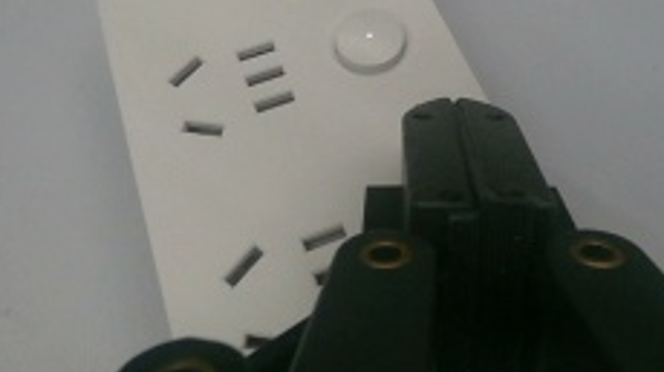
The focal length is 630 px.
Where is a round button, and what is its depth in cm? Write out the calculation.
Pixel: (370, 33)
Endpoints: (336, 41), (405, 41)
Size in pixels = 405 - 336 = 69 px
Real size ≈ 1.4 cm
Depth = focal length · real size / size in pixels = 630 · 1.4 / 69 = 12.8 cm
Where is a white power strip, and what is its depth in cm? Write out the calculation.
Pixel: (281, 44)
Endpoints: (133, 153), (471, 76)
Size in pixels = √((471 - 133)² + (153 - 76)²) = 347 px
Real size ≈ 6.6 cm
Depth = focal length · real size / size in pixels = 630 · 6.6 / 347 = 12.0 cm
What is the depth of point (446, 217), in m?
0.07
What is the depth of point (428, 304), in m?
0.06
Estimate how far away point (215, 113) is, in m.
0.12
